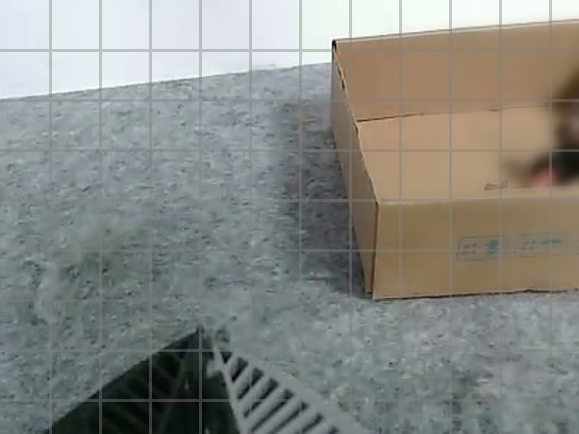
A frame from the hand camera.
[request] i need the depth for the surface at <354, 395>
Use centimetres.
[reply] Approximately 24.2cm
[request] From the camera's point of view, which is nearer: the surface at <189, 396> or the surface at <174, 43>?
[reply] The surface at <189, 396>
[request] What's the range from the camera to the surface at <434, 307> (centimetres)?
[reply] Approximately 27.6cm
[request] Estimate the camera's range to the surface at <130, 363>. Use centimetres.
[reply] Approximately 25.6cm
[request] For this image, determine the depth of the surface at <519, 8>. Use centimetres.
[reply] Approximately 46.0cm
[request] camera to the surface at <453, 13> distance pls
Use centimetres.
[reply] Approximately 45.5cm
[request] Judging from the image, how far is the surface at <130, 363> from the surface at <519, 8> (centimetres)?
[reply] Approximately 35.6cm
